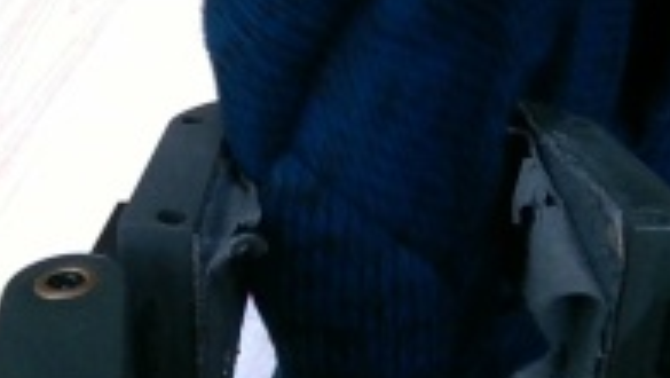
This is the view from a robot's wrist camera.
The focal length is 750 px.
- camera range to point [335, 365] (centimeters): 9.4
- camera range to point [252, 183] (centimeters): 9.1
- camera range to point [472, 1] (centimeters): 9.7
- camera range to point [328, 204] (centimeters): 8.8
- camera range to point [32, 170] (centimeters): 26.5
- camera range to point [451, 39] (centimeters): 9.3
